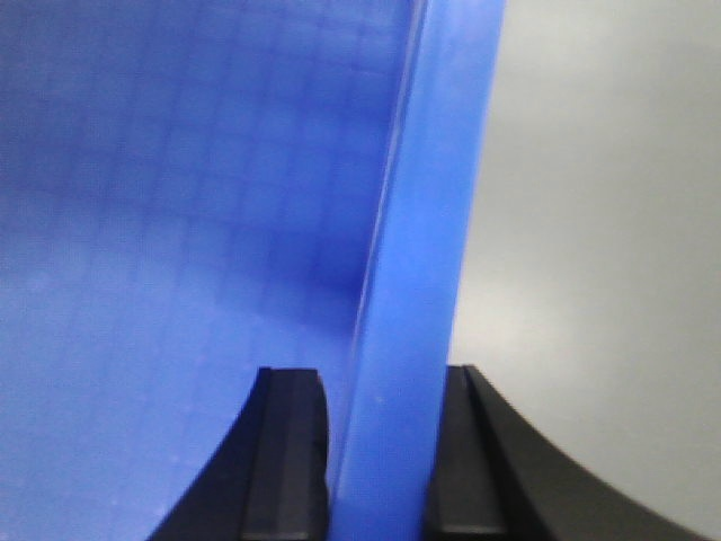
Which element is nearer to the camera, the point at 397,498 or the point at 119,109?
the point at 397,498

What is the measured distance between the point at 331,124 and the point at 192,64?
0.077m

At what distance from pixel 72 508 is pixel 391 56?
253 millimetres

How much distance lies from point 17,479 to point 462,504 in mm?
236

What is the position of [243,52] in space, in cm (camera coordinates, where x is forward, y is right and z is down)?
(28.0, -5.8, -10.0)

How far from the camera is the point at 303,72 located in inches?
10.88

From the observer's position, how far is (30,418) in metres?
0.246

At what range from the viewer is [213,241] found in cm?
26.3

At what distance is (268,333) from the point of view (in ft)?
0.837

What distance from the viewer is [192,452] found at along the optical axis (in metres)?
0.244

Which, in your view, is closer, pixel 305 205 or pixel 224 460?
pixel 224 460

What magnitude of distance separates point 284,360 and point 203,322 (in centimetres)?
4.1

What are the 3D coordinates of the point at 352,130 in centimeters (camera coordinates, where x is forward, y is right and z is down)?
(27.3, -0.4, -6.0)

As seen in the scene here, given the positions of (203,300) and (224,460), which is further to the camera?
(203,300)

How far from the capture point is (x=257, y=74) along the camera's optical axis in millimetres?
277

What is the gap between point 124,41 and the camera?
0.282m

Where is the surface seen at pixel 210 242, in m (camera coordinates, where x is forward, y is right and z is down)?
(0.263, -0.070, -0.005)

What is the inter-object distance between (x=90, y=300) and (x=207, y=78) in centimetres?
12.1

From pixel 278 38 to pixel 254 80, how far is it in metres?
0.025

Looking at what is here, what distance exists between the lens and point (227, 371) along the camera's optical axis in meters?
0.252

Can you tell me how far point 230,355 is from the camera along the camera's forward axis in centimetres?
25.3
